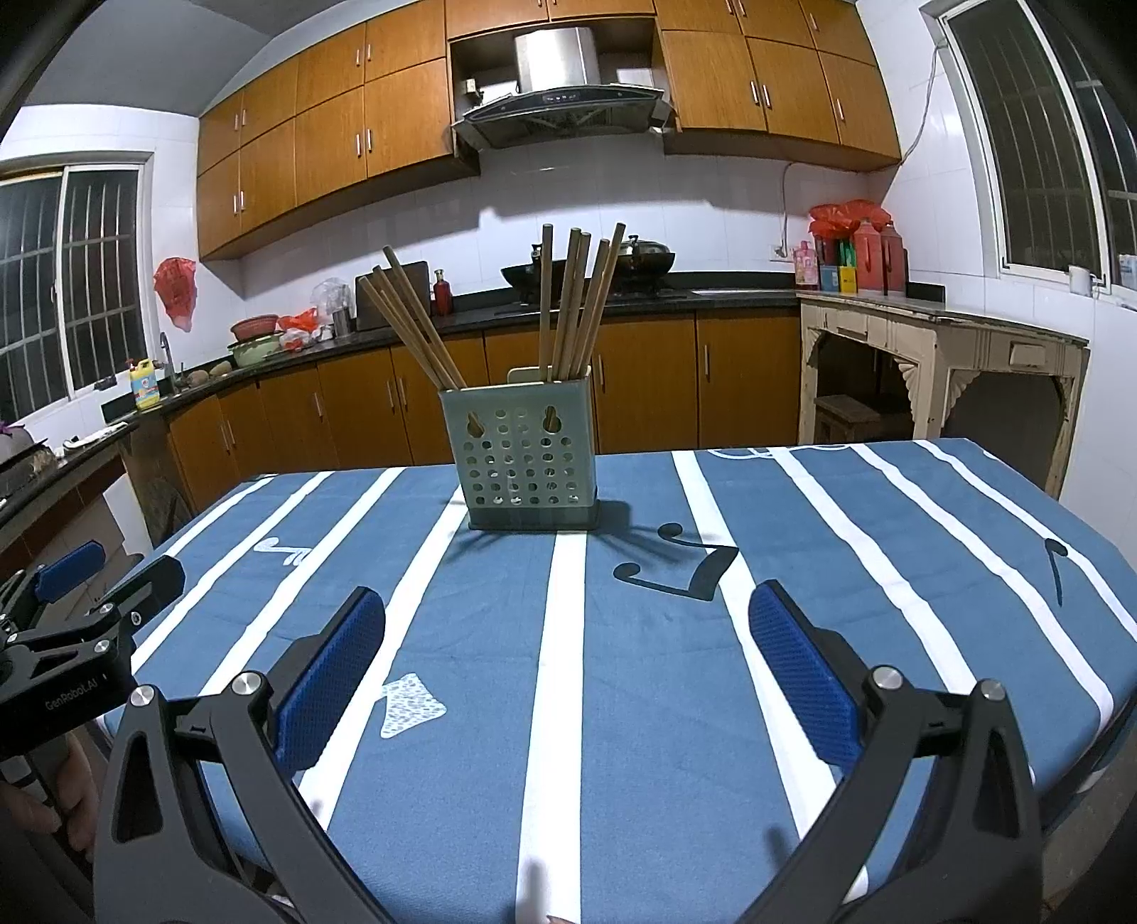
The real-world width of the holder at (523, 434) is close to 0.132 metres.
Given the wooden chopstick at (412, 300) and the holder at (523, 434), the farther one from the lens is the holder.
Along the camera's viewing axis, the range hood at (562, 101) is 1.275 metres out.
